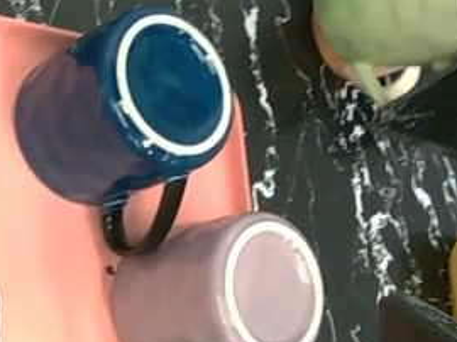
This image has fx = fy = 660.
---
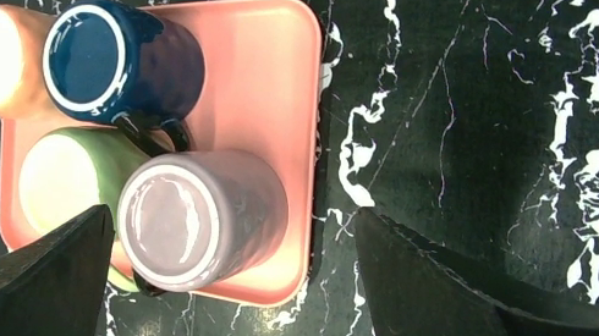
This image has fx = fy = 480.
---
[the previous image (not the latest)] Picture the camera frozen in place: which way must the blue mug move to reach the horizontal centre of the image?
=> Right
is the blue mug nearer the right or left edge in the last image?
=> Left
